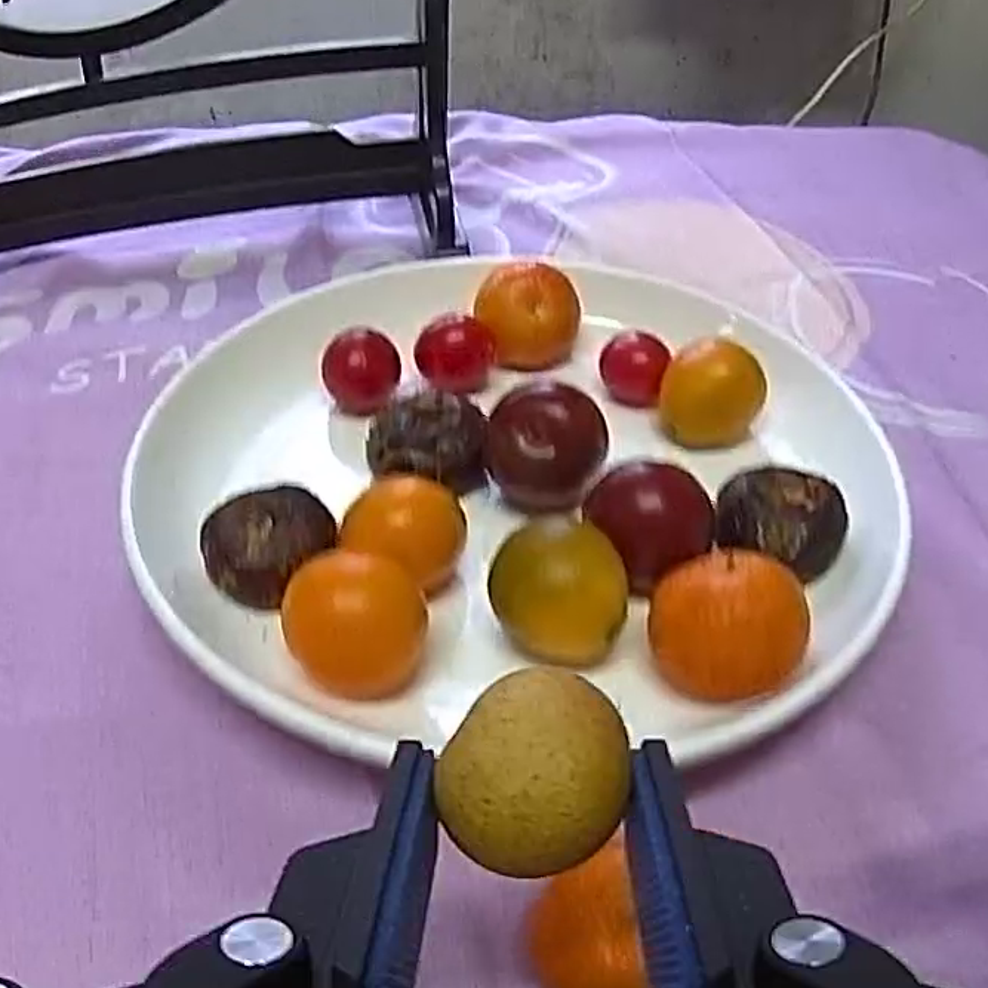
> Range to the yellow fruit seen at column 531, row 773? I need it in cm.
About 10.7 cm from the camera.
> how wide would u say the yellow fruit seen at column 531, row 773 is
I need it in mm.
The yellow fruit seen at column 531, row 773: about 24 mm.
